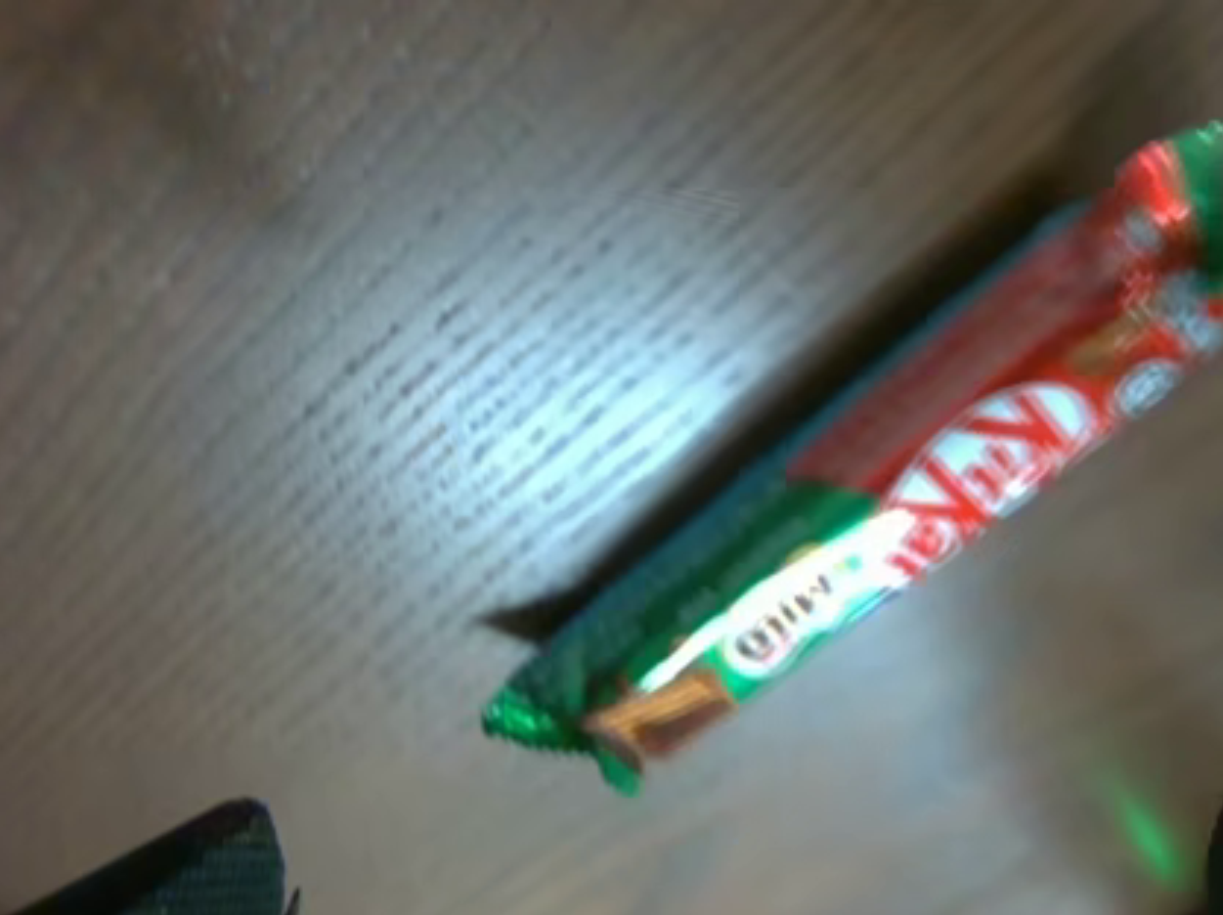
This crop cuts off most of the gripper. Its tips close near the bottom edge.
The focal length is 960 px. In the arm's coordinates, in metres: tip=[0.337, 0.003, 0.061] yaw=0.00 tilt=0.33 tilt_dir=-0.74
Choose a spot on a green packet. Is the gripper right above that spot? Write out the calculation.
Green packet: at (1086, 321)
Going straight down, the gripper lands at: (619, 466)
Gap right in the picture ≈ 0.065 m
Gap up in the picture ≈ 0.027 m
Picture right, in the arm's axes = (cos(yaw), sin(yaw)) = (cos(0.00), sin(0.00)) = (1.000, 0.000)
Picture up, in the arm's axes = (-sin(yaw), cos(yaw)) = (0.000, 1.000)
Move = gap right × picture right + gap up × picture up = 0.065 × (1.000, 0.000) + 0.027 × (0.000, 1.000) = (0.065, 0.027) m
Goal = tip + move = (0.337, 0.003) + (0.065, 0.027) = (0.402, 0.030) m
Distance to move = √(0.065² + 0.027²) = 0.070 m
Lined up (within 0.02 m)? 0.070 ≥ 0.02, so no
